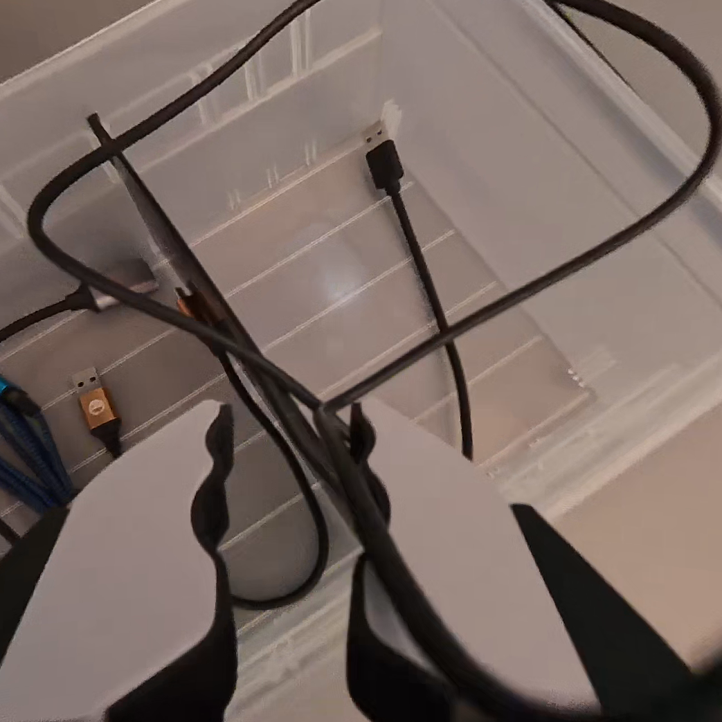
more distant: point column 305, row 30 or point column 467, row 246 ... Point column 467, row 246.
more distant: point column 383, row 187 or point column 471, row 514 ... Point column 383, row 187.
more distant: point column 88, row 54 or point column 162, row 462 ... Point column 88, row 54.
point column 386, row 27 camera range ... 27 centimeters.
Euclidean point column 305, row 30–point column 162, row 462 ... 21 centimeters.
